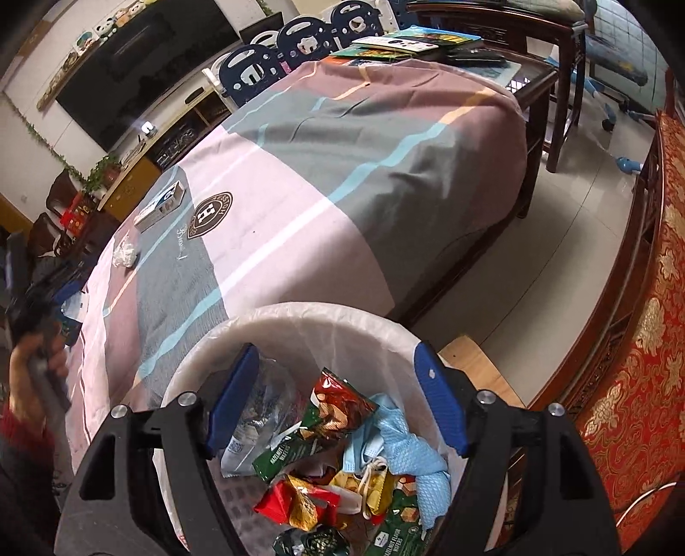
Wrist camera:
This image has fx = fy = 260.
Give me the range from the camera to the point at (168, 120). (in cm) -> 169.7 cm from the camera.
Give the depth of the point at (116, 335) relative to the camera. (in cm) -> I'd say 28.9 cm.
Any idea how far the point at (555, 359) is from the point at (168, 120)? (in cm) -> That's roughly 289.6 cm.
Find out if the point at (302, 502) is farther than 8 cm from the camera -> yep
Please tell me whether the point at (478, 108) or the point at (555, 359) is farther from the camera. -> I'd go with the point at (555, 359).
